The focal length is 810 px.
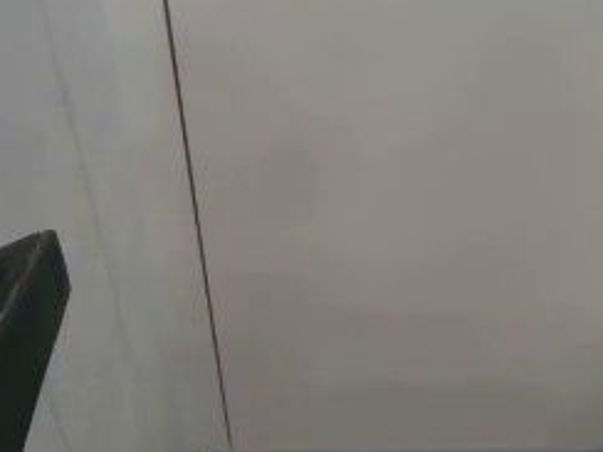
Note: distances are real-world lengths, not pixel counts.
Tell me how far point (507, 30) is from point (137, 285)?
0.26 m

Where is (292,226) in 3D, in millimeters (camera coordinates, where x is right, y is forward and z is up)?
(-6, 529, 0)

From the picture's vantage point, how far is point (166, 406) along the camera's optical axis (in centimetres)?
57.6

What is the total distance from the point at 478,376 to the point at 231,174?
0.27m

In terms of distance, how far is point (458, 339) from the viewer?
0.60 metres

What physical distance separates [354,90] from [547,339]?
0.27 m

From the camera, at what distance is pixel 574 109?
479 millimetres

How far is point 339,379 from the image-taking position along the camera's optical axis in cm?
63.2

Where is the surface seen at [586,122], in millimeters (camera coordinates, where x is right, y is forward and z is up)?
(170, 485, 62)

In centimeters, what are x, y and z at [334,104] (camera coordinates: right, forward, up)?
(1.9, 47.3, 7.0)

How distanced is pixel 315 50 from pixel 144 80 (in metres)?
0.10

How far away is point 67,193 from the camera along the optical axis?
1.133 ft

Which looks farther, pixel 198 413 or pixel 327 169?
pixel 198 413

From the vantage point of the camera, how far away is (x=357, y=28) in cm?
44.3

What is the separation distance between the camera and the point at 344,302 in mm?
576

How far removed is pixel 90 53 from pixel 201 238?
6.88 inches

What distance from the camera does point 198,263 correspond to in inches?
21.53

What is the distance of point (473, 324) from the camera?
59.5 centimetres

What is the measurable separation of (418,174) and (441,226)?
0.151ft
